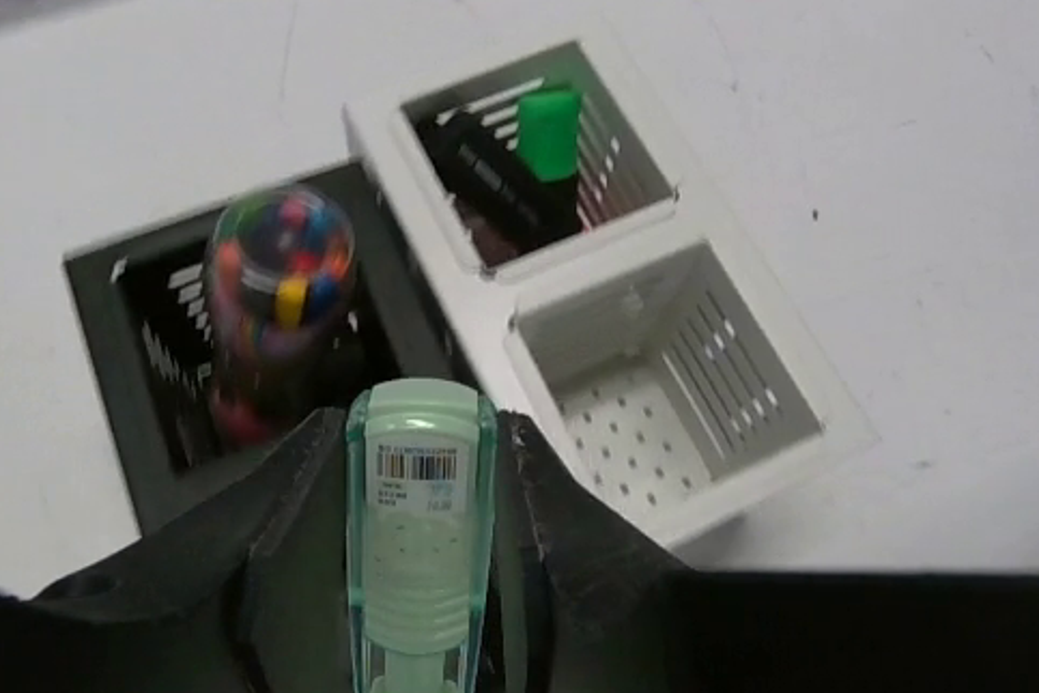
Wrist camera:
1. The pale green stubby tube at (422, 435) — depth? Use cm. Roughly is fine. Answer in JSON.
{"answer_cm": 14}
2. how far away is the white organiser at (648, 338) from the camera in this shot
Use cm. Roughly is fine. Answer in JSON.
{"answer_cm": 37}
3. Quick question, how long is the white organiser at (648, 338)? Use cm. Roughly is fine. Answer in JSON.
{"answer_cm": 18}
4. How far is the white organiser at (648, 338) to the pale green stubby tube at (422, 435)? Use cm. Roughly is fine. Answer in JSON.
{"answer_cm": 25}
